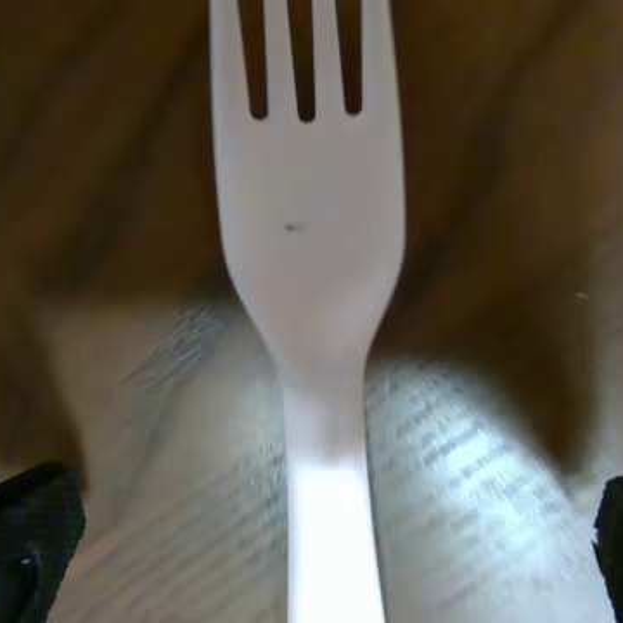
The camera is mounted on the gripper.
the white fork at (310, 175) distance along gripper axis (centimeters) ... 0.8
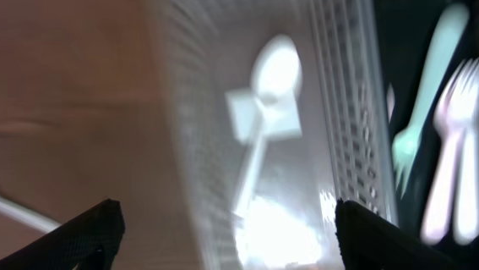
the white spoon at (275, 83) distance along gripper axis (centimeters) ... 17.2
